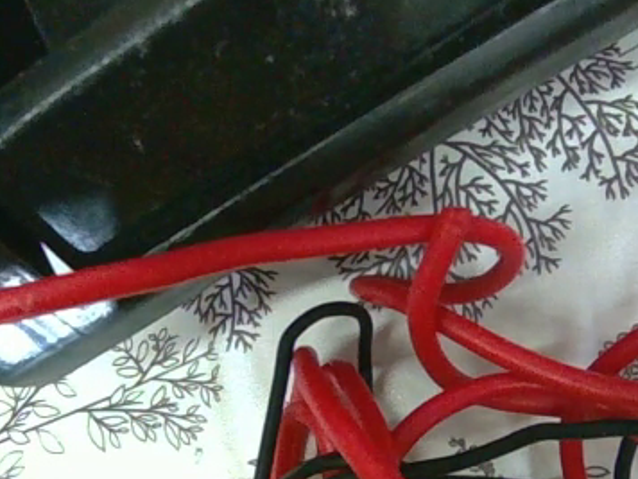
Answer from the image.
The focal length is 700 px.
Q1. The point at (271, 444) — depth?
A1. 9.0 centimetres

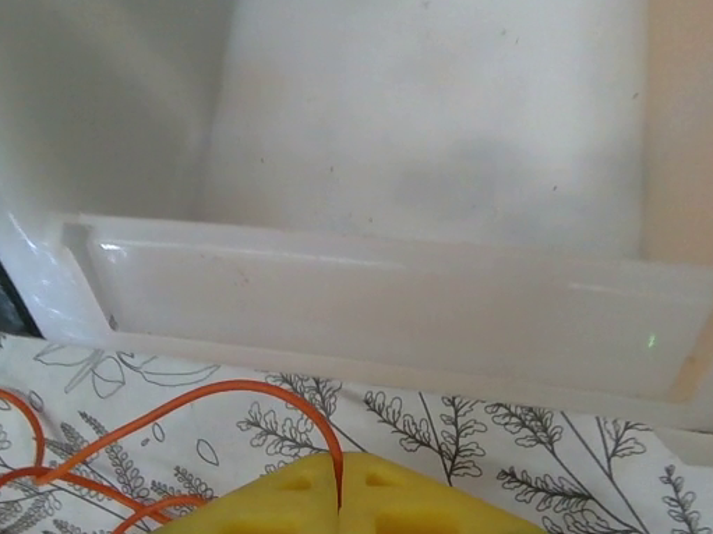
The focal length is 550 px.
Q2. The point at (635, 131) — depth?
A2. 12.0 centimetres

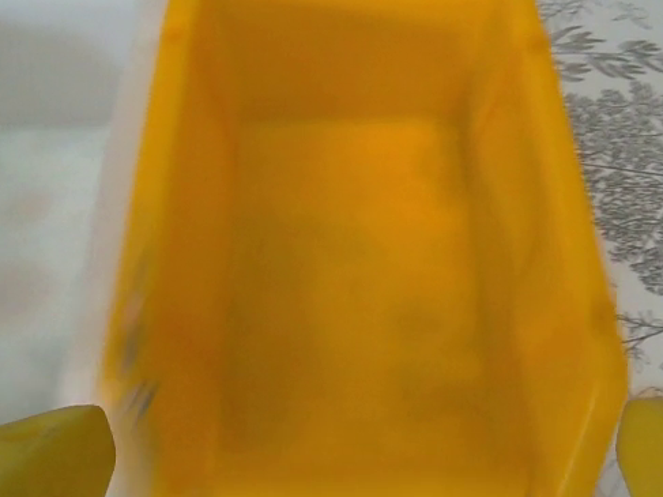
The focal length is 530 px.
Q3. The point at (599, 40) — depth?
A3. 25.7 centimetres

